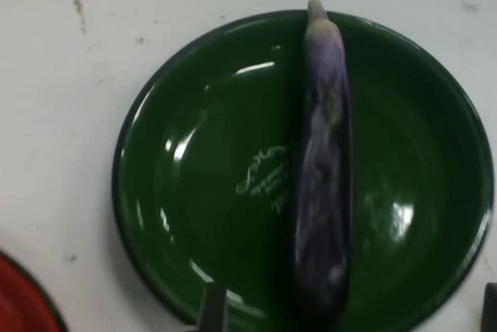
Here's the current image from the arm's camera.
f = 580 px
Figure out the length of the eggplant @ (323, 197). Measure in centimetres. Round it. about 19 centimetres
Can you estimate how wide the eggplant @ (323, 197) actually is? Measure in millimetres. about 30 millimetres
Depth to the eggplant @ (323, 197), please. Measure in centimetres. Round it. about 32 centimetres
